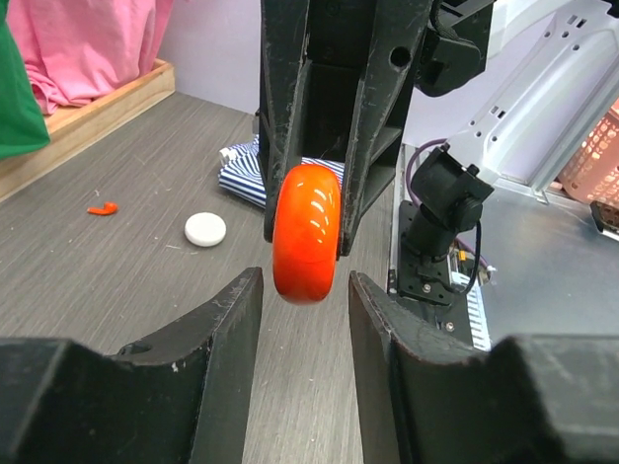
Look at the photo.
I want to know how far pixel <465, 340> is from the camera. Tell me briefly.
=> Close to 450 millimeters.
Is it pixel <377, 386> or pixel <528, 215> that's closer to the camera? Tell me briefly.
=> Pixel <377, 386> is closest.
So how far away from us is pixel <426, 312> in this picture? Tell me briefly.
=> Pixel <426, 312> sits about 469 millimeters away.
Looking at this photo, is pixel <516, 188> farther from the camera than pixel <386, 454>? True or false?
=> True.
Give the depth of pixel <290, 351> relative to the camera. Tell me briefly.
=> About 392 millimeters from the camera.
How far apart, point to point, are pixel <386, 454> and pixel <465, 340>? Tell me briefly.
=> The distance is about 411 millimeters.
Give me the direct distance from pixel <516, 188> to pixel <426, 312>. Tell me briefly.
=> approx 434 millimeters
